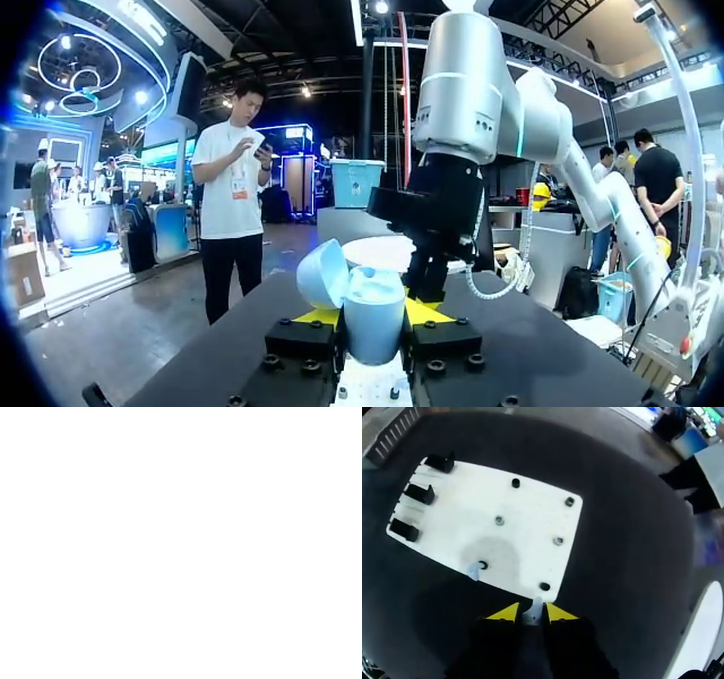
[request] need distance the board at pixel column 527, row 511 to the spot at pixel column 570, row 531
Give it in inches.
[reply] 2.5
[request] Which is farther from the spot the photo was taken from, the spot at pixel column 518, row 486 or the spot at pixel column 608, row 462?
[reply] spot at pixel column 608, row 462
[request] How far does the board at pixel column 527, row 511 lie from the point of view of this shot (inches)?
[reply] 7.9
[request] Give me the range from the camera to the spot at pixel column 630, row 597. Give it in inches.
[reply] 8.0
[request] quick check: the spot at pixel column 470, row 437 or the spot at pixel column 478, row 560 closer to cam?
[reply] spot at pixel column 478, row 560
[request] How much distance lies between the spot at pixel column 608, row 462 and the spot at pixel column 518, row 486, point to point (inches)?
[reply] 7.2
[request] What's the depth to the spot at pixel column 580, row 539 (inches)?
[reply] 8.2
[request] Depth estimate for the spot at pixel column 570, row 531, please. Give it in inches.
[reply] 8.0
